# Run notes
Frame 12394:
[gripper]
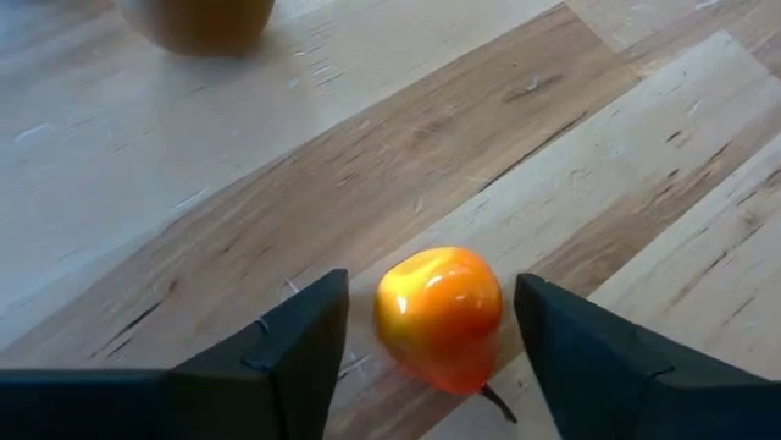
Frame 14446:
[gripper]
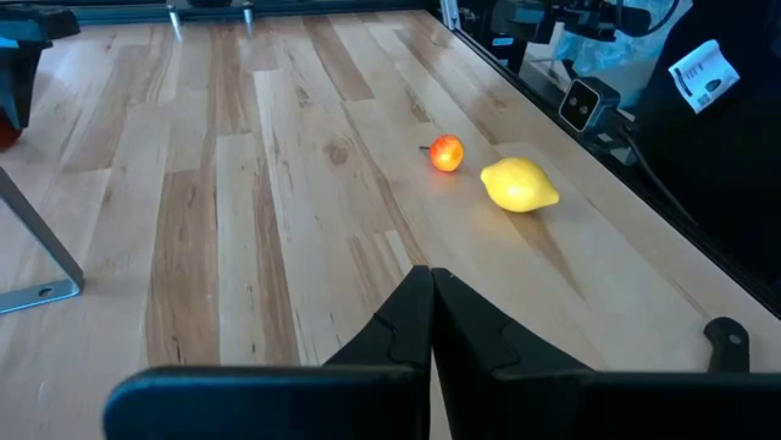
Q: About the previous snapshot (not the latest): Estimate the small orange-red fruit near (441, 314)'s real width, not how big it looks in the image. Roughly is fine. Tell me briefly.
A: The physical width of the small orange-red fruit near (441, 314) comes out to 3 centimeters.
